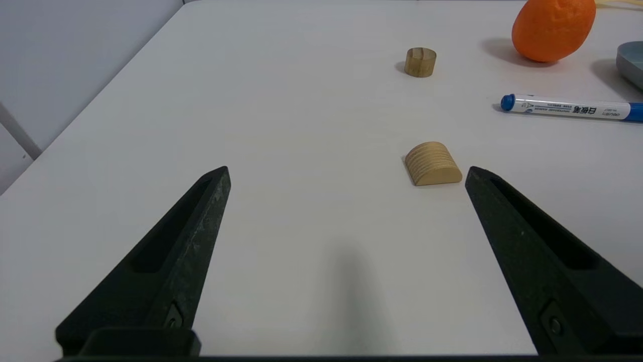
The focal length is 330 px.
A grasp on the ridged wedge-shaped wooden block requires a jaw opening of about four centimetres.
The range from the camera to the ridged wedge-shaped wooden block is twenty-four centimetres.
